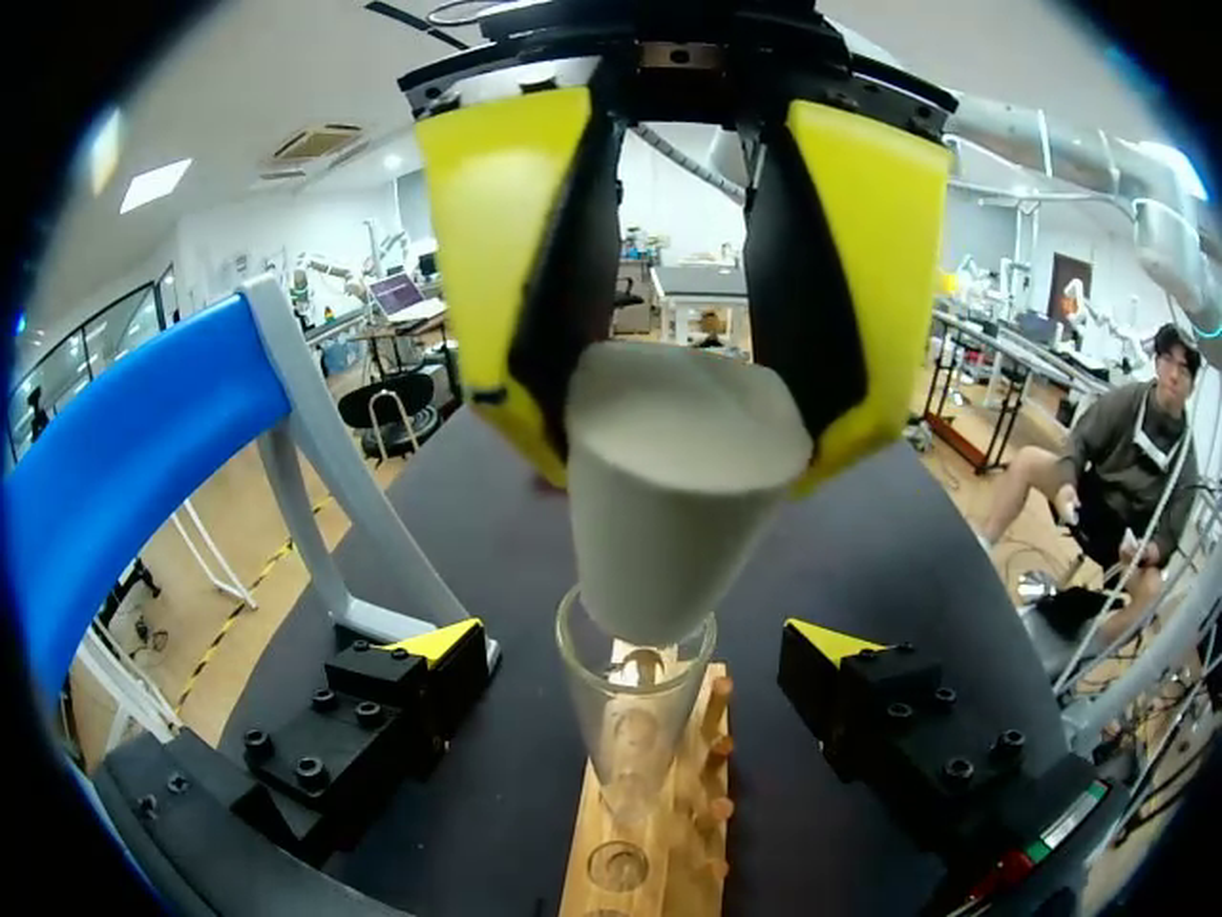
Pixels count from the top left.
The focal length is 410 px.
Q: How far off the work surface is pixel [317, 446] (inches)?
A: Its height is 7.2 in.
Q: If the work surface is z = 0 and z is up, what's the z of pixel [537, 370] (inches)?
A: It's 9.1 in up.
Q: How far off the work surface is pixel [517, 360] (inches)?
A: Its height is 9.1 in.
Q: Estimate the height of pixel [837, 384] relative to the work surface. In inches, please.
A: Its height is 9.0 in.
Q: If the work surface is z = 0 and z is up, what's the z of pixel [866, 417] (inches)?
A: It's 8.8 in up.
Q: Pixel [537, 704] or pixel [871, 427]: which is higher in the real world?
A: Pixel [871, 427] is higher.
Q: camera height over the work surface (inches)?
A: The camera is at 10.0 in.
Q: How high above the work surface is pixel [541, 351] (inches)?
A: Its height is 9.2 in.
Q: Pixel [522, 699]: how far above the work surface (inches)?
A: Its height is 0.0 in.
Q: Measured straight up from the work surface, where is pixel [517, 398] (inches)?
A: Its height is 8.9 in.
